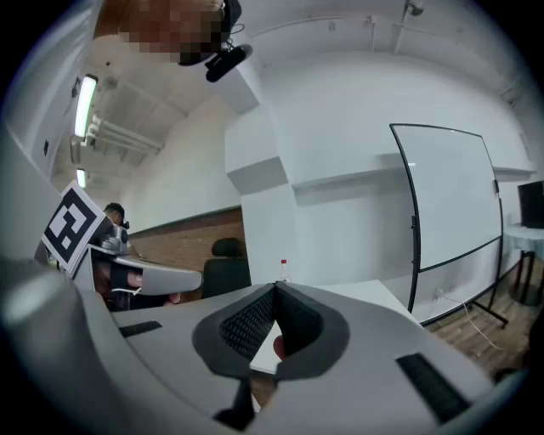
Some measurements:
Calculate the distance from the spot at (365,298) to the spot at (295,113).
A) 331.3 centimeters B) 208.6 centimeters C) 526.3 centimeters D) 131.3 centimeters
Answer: D)
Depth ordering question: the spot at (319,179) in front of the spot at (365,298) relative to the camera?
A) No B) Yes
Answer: A)
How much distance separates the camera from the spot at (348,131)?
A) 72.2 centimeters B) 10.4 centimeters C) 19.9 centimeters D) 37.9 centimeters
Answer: A)
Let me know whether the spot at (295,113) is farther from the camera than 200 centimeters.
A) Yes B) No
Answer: B)
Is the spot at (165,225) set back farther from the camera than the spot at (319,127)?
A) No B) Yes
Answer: B)
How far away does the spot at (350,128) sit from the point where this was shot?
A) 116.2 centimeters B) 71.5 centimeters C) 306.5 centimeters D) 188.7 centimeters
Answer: B)
